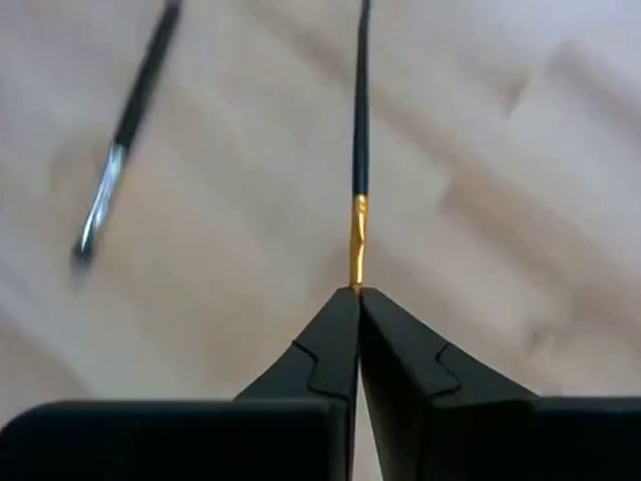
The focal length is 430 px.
Input: How far away does the spot at pixel (306, 290) sit from the point where this was shot in millimeters?
Output: 198 mm from the camera.
Input: Camera distance of the spot at pixel (497, 329) in millimeters?
Output: The depth is 195 mm.
Input: What is the distance between the handle at (362, 92) and the spot at pixel (159, 32), measured point to point in millimeters?
Output: 102 mm
Input: In this picture, how far from the camera is the handle at (362, 92) in millimeters?
Output: Close to 205 mm.
